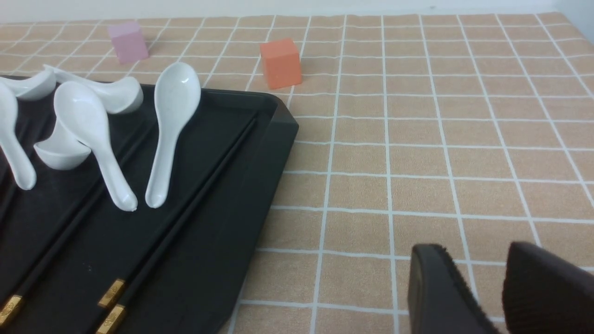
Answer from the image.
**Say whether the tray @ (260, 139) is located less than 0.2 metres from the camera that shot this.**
No.

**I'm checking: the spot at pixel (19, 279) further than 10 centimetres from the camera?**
Yes.

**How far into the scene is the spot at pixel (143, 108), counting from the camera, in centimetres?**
Roughly 45.0 centimetres.

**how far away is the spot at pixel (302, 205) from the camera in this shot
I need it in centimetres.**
Roughly 34.6 centimetres.

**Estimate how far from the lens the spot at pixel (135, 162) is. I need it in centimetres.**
Roughly 39.2 centimetres.

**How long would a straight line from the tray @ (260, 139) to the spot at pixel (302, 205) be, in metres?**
Roughly 0.092 metres.

